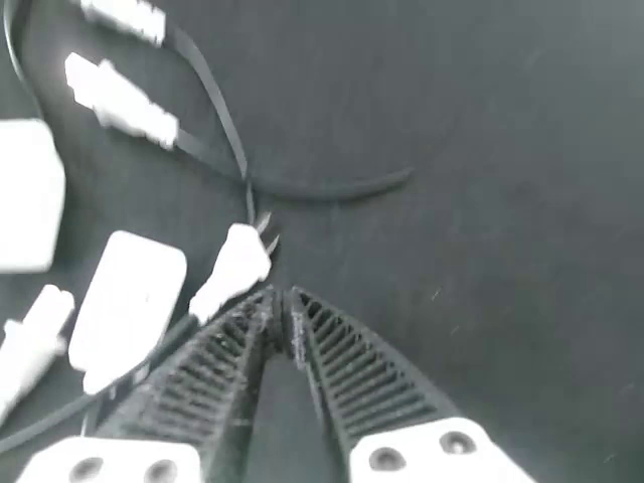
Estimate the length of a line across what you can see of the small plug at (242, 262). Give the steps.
Physical size ≈ 5.4 cm
Endpoints: (214, 316), (268, 215)
Apparent size = √((268 - 214)² + (316 - 215)²) = 115 px
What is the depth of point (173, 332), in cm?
18.2
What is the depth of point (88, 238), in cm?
19.6
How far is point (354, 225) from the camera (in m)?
0.230
